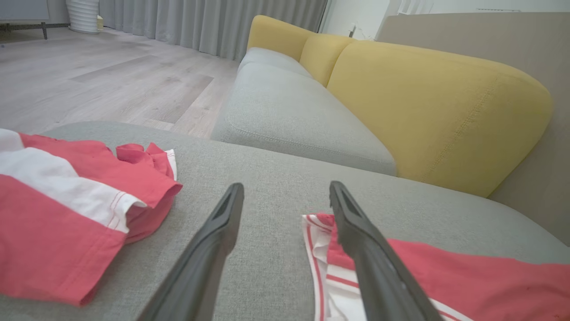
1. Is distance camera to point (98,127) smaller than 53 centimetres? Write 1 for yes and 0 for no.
1
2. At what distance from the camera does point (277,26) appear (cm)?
Its depth is about 243.8 centimetres.
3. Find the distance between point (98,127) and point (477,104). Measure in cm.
~82.2 centimetres
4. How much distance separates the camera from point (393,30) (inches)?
About 57.5 inches.
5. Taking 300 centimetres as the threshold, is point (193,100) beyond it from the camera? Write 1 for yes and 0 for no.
0
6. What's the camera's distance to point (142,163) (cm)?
Somewhere near 22.5 centimetres.
